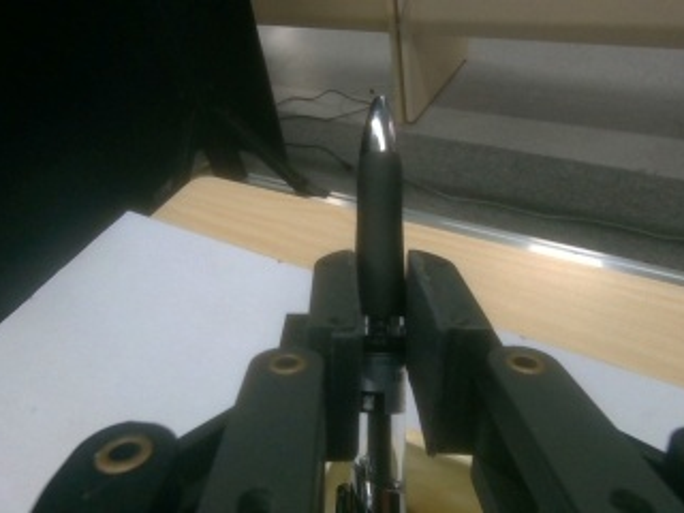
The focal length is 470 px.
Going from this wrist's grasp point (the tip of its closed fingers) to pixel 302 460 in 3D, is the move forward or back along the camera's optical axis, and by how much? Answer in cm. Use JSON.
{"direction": "back", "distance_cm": 6.2}

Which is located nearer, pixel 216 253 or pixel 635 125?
pixel 216 253

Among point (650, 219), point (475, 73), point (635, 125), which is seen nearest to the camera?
point (650, 219)

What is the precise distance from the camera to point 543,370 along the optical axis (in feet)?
0.22

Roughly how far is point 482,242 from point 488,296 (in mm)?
60

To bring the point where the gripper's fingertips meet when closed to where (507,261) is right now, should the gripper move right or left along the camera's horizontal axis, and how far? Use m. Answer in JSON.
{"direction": "right", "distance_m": 0.128}

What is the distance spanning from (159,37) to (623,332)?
3.721 feet

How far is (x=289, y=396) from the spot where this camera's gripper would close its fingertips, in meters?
0.05

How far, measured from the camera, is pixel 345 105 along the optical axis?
1.91m

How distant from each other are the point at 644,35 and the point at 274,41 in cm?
177.9

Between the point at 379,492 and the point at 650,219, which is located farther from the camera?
the point at 650,219

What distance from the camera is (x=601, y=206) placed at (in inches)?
52.46

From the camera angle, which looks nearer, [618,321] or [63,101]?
[618,321]

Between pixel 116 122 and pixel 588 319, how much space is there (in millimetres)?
1002

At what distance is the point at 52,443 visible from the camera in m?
0.31

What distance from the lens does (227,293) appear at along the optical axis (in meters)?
0.38

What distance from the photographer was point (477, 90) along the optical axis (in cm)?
185.4

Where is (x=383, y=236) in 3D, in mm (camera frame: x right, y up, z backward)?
(9, 4, -99)

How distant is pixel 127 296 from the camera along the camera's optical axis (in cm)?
39.3

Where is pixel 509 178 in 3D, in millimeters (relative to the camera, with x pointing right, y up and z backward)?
(532, 247, -1473)

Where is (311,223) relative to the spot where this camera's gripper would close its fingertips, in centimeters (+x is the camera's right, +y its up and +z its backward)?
(-3.8, 3.9, -34.0)

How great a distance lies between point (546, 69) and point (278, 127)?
1.24 m

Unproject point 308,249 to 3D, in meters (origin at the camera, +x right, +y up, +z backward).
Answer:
(-0.030, 0.007, -0.427)

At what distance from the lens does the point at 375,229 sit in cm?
10.0

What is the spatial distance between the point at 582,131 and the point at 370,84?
87.1 cm

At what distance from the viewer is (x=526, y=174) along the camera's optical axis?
1.47m

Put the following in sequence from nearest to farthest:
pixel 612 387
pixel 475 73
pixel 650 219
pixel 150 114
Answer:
pixel 612 387, pixel 150 114, pixel 650 219, pixel 475 73
